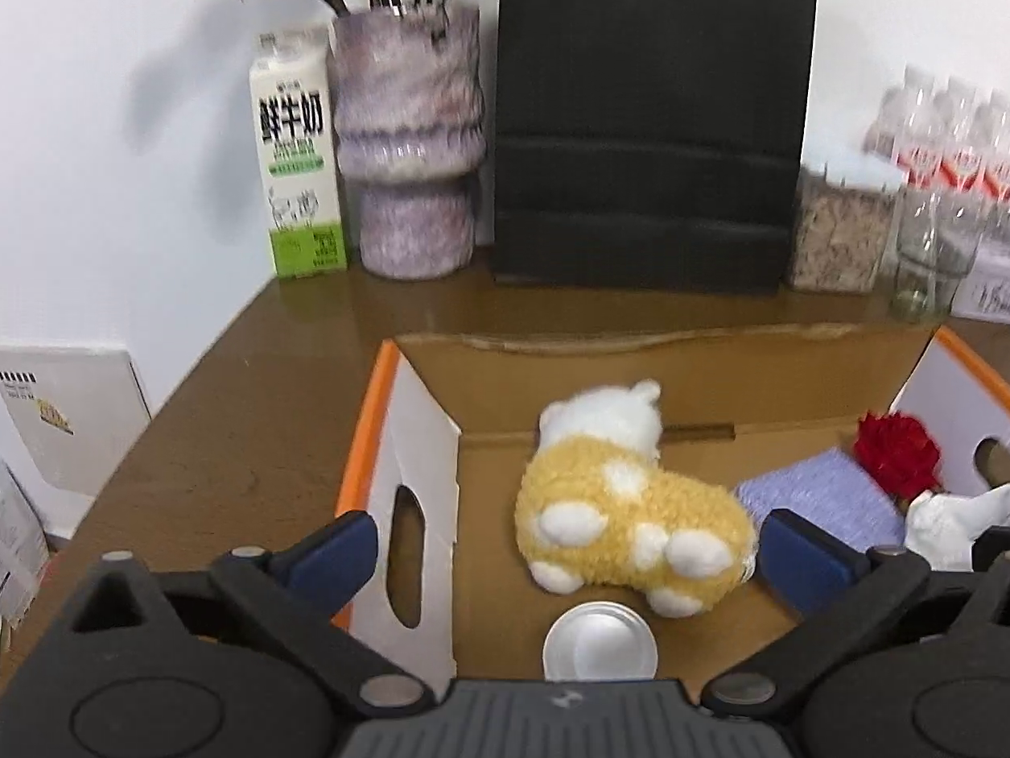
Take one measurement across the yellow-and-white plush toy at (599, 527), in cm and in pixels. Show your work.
Real span ~ 7.5 cm
Edge pixels: (531, 575), (678, 473)
Span in the image = sqrt((678 - 531)**2 + (575 - 473)**2) = 179 px
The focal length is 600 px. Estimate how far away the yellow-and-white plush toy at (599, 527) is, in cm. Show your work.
Depth = focal length * real span / span in the image = 600 * 7.5 / 179 = 25.1 cm
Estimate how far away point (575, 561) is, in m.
0.23
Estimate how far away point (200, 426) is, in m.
0.34
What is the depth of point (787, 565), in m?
0.12
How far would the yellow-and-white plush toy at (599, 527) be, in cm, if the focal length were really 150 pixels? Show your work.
Depth = focal length * real span / span in the image = 150 * 7.5 / 179 = 6.3 cm
